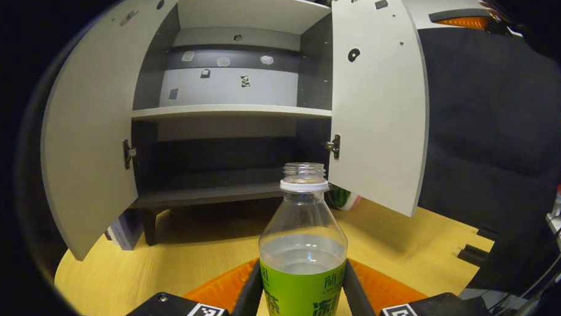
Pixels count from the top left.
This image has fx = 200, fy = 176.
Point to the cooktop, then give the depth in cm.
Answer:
I can't see the cooktop here.
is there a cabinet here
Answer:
yes
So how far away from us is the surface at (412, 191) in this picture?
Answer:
24.3 cm
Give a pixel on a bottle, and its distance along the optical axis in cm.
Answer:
(303, 261), 9.6 cm
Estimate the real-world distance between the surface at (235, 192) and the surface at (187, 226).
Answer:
19.3 cm
